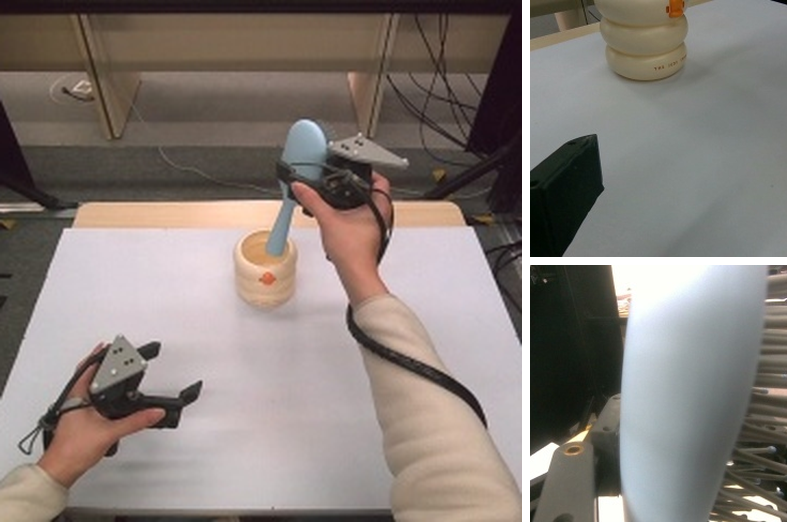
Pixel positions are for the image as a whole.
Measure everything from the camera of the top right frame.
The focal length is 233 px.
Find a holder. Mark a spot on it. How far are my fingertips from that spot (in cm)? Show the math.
Where the fingertips would meet: at (701, 143), depth ≈ 11.4 cm
Holder: at (646, 51), depth ≈ 25.2 cm
Forward = object depth - fingertip depth = 25.2 - 11.4 = 13.8 cm
Right of the fingertips ≈ -4.9 cm
Down from the fingertips ≈ -9.2 cm
Straight-line distance = sqrt(forward^2 + right^2 + down^2) = sqrt(13.8^2 + (-4.9)^2 + (-9.2)^2) = 17.3 cm
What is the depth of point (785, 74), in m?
0.310
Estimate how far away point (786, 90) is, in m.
0.284
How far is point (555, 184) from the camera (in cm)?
6.5
